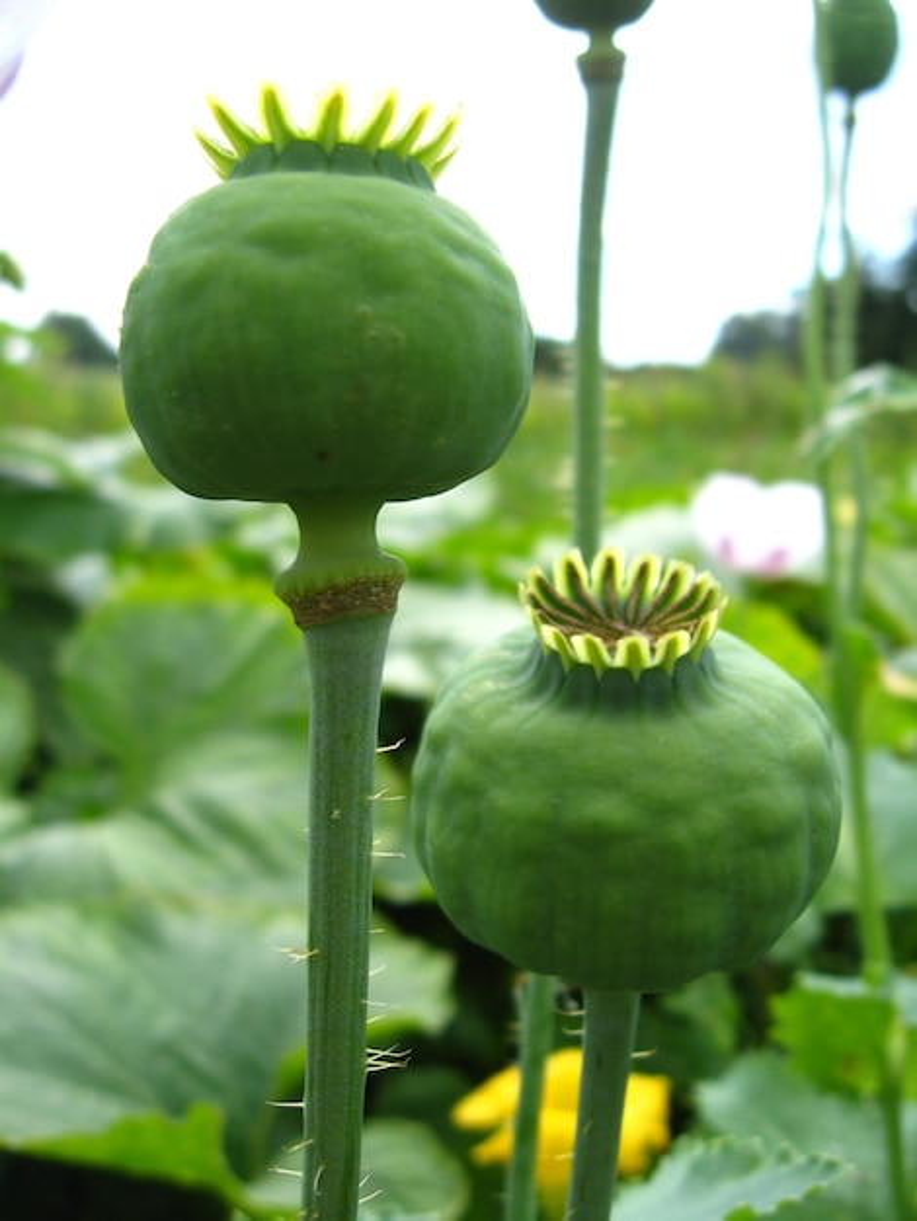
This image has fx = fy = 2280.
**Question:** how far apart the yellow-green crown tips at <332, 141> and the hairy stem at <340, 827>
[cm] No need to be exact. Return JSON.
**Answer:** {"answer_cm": 7}

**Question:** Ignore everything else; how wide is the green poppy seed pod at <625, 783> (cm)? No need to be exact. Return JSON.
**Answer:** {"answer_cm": 5}

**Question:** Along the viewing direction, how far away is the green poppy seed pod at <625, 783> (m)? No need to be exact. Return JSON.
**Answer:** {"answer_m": 0.24}

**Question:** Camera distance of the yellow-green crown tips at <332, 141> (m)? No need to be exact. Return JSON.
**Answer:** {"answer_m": 0.23}

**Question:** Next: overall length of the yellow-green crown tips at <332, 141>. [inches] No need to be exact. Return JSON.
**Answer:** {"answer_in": 1}

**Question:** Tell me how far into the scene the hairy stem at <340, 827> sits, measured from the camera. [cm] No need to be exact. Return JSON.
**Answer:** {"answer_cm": 23}

